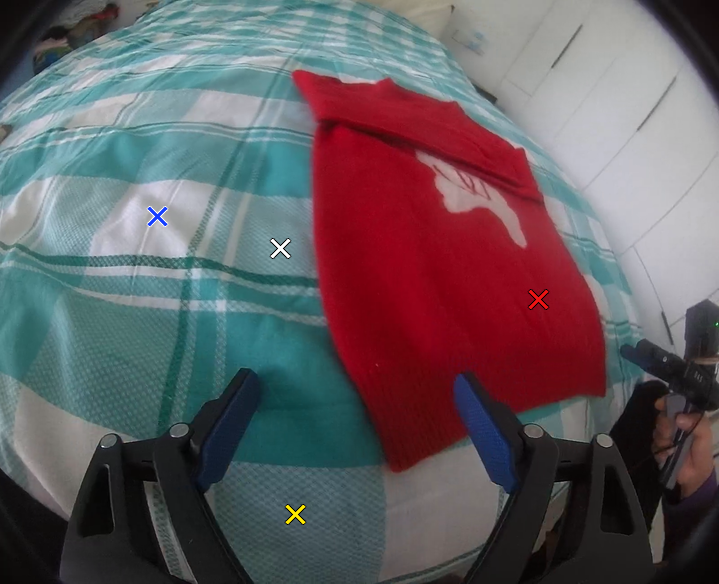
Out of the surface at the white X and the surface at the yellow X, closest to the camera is the surface at the yellow X.
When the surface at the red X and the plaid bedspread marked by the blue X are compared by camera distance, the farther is the surface at the red X.
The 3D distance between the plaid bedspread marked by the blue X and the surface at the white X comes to 8 cm.
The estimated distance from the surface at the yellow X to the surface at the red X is 23 cm.
